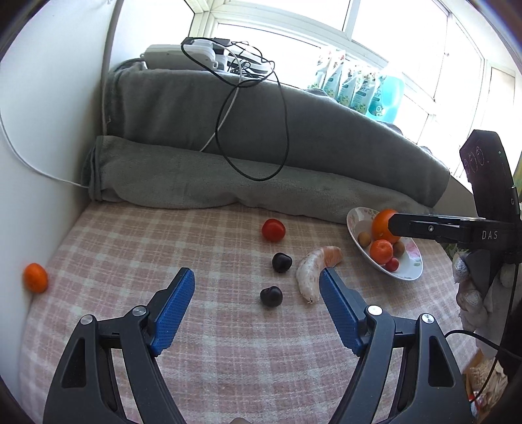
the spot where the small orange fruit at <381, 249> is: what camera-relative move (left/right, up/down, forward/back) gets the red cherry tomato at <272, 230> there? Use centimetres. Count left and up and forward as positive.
[-17.1, -3.2, -0.5]
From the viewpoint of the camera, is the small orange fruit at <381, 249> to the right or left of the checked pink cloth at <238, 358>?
right
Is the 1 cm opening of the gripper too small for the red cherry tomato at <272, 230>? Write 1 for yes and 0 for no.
1
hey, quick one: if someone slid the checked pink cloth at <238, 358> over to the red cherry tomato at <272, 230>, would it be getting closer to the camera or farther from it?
farther
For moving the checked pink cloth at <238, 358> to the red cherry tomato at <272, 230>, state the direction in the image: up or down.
up
